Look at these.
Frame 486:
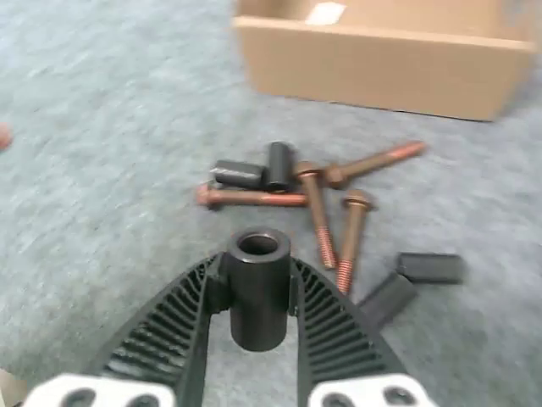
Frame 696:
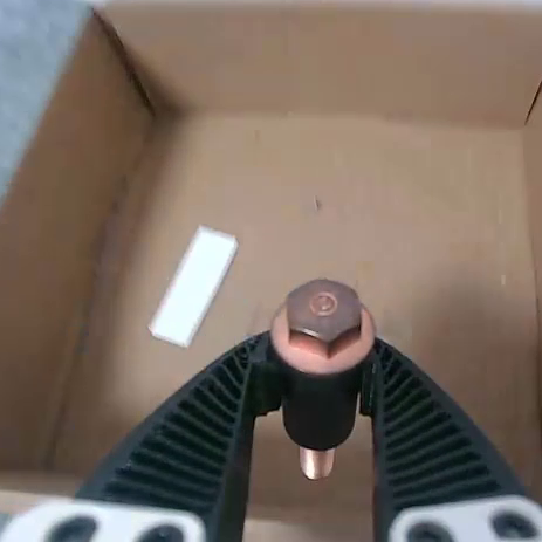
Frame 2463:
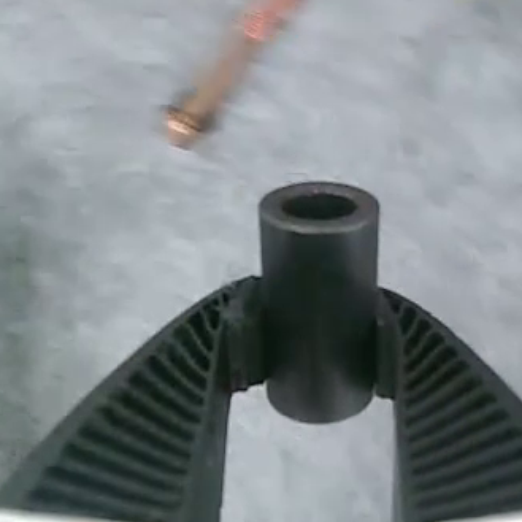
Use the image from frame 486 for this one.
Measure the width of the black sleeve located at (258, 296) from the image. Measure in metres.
From the image, the width of the black sleeve located at (258, 296) is estimated at 0.02 m.

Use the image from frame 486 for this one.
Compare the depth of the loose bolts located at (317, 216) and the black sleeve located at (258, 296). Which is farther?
Between the loose bolts located at (317, 216) and the black sleeve located at (258, 296), the greater distance from the camera belongs to the loose bolts.

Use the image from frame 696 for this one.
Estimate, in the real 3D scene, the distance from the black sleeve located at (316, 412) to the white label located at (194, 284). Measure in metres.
Going straight from the black sleeve located at (316, 412) to the white label located at (194, 284) covers 0.12 m.

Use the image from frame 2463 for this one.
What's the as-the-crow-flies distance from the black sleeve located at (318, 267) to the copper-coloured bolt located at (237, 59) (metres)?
The distance separating the black sleeve located at (318, 267) and the copper-coloured bolt located at (237, 59) is roughly 0.17 m.

